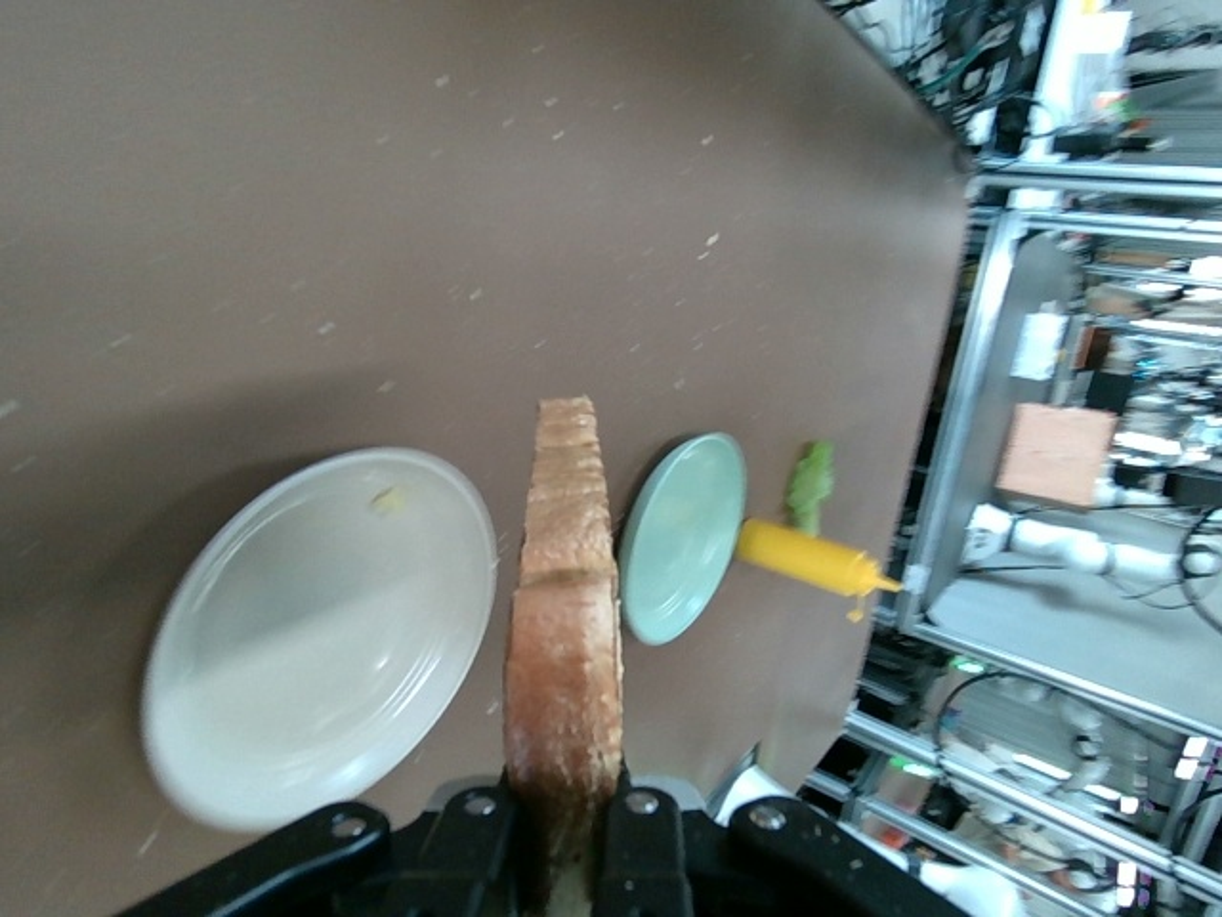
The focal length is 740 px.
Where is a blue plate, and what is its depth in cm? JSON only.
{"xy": [684, 520], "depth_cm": 70.6}
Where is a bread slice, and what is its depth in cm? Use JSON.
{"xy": [562, 660], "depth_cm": 11.9}
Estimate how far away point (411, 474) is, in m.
0.39
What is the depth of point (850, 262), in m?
0.92
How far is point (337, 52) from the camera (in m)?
0.32
